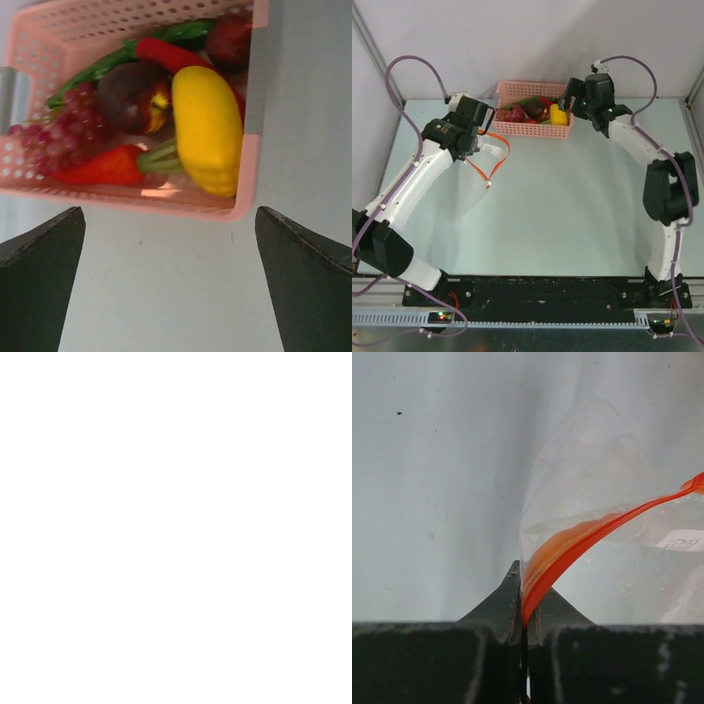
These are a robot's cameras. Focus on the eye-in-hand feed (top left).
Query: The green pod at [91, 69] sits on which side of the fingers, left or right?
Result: left
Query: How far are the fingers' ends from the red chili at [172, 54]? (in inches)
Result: 8.1
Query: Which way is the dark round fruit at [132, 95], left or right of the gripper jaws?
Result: left
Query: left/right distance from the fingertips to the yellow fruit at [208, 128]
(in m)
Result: right: 0.032
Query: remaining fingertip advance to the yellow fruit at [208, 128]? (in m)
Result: 0.118
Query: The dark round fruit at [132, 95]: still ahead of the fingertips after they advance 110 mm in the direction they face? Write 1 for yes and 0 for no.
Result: 1
